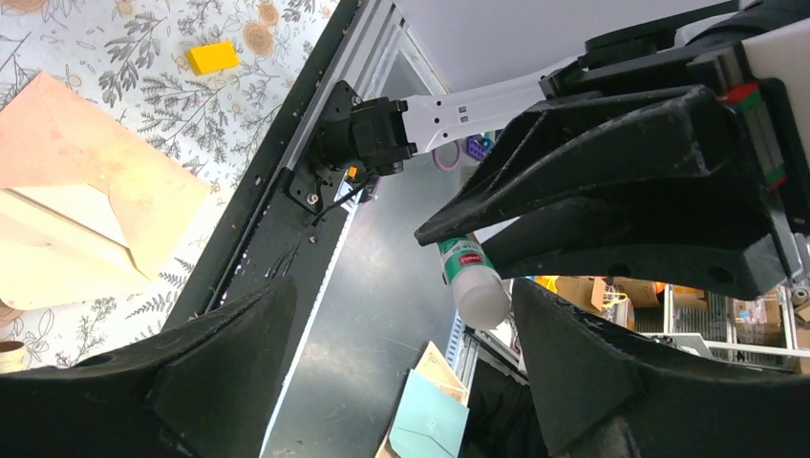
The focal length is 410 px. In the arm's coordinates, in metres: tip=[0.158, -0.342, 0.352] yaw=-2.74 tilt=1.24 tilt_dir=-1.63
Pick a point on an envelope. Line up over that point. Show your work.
Envelope: at (99, 199)
Spot straight below the gripper: (97, 285)
Error right in the image ~ -0.006 m
Error up in the image ~ 0.074 m
Image right, in the arm's axes = (cos(yaw), sin(yaw)) = (cos(-2.74), sin(-2.74)) = (-0.920, -0.391)
Image up, in the arm's axes = (-sin(yaw), cos(yaw)) = (0.391, -0.920)
Move = error right * image right + error up * image up = -0.006 * (-0.920, -0.391) + 0.074 * (0.391, -0.920) = (0.034, -0.066) m
Goal = tip + move = (0.158, -0.342) + (0.034, -0.066) = (0.192, -0.408) m
Length of the move = sqrt(0.034**2 + (-0.066)**2) = 0.074 m
Lined up before moving (within 0.02 m)? 0.074 >= 0.02, so no
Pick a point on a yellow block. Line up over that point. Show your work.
Yellow block: at (212, 57)
Spot straight below the gripper: (97, 285)
Error right in the image ~ 0.075 m
Error up in the image ~ 0.243 m
Image right, in the arm's axes = (cos(yaw), sin(yaw)) = (cos(-2.74), sin(-2.74)) = (-0.920, -0.391)
Image up, in the arm's axes = (-sin(yaw), cos(yaw)) = (0.391, -0.920)
Move = error right * image right + error up * image up = 0.075 * (-0.920, -0.391) + 0.243 * (0.391, -0.920) = (0.026, -0.253) m
Goal = tip + move = (0.158, -0.342) + (0.026, -0.253) = (0.184, -0.595) m
Length of the move = sqrt(0.026**2 + (-0.253)**2) = 0.254 m
Lined up before moving (within 0.02 m)? 0.254 >= 0.02, so no
